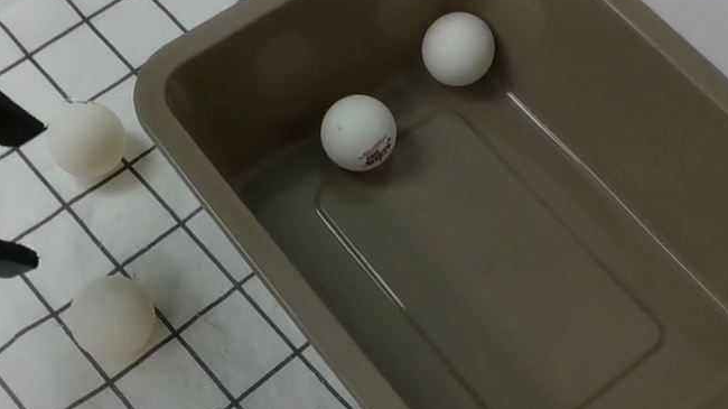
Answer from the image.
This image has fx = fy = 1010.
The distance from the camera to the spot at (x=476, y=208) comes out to 550 millimetres.
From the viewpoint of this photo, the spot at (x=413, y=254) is 534 millimetres away.
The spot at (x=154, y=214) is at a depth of 542 millimetres.
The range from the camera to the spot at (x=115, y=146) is 535 millimetres.
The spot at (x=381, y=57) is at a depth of 571 millimetres.
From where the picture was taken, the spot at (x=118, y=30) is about 607 millimetres away.
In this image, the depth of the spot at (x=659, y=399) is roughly 500 millimetres.
